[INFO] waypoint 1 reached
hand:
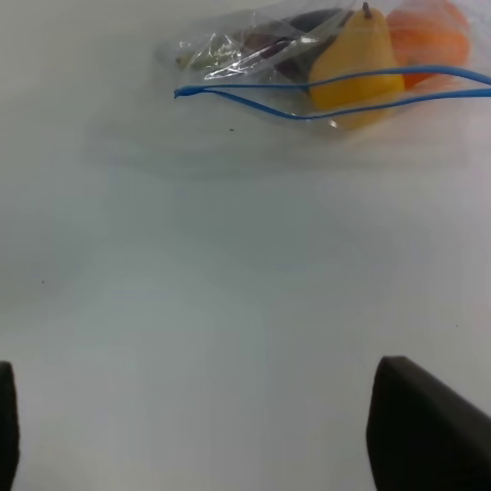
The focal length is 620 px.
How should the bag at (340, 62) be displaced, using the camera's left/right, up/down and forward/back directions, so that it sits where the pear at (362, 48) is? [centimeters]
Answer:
right 1.5, then up 0.7, then back 0.8
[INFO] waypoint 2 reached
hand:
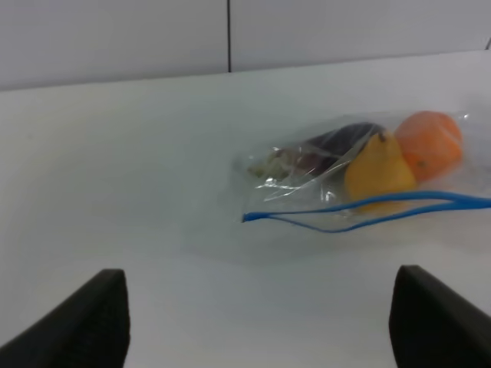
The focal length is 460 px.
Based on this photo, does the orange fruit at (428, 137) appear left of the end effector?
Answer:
No
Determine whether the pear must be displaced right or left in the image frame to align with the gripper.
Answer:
left
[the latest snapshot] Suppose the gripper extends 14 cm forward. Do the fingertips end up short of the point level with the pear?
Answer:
Yes
